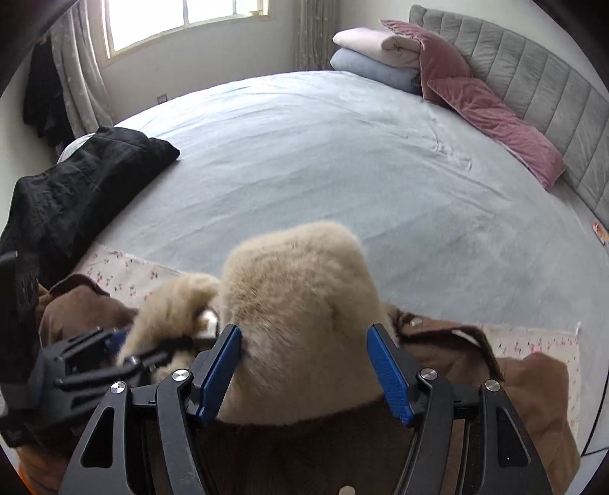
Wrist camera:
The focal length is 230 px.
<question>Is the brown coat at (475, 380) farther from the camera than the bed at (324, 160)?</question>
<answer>no</answer>
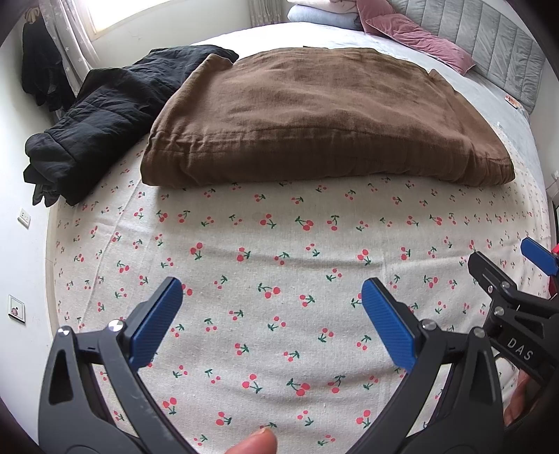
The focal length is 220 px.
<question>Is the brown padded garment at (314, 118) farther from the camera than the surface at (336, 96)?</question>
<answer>no</answer>
